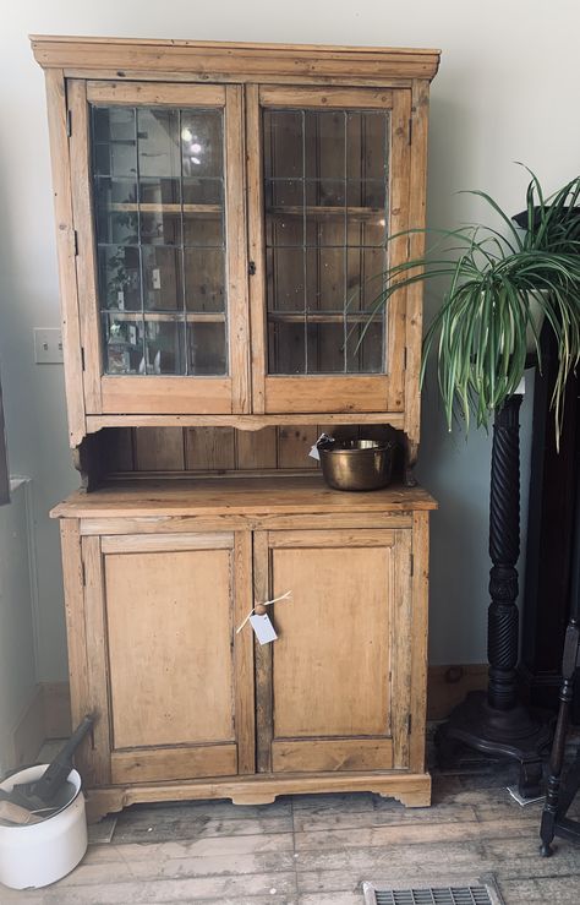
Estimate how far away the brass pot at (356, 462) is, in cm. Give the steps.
Edges: (320, 464), (393, 464)
True size ≈ 20.0 cm
Size in the image = 393 - 320 = 73 px
Focal length ≈ 640 px
Distance = focal length * true size / size in the image = 640 * 20.0 / 73 = 175.3 cm
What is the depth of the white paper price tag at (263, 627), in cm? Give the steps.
Edges: (256, 614), (268, 644)
True size ≈ 8.5 cm
Size in the image = sqrt((268 - 256)^2 + (644 - 614)^2) = 32 px
Distance = focal length * true size / size in the image = 640 * 8.5 / 32 = 170.0 cm
